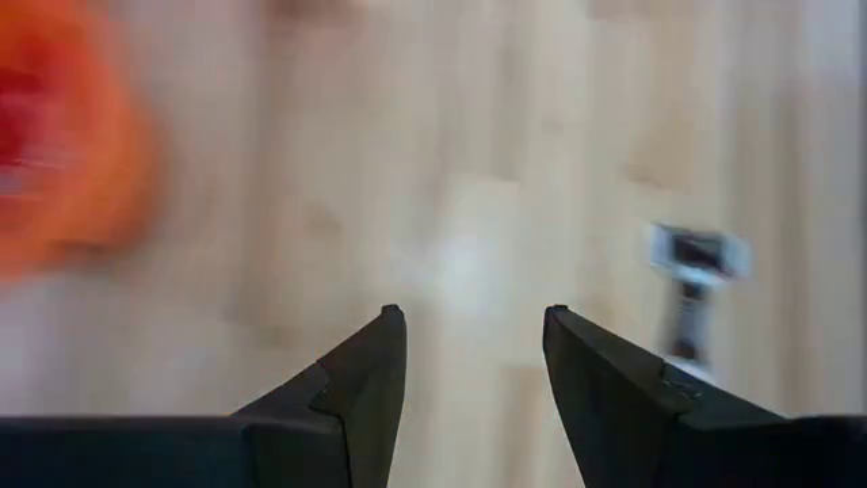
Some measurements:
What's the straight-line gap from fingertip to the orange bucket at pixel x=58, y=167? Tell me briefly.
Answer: I estimate 0.235 meters.
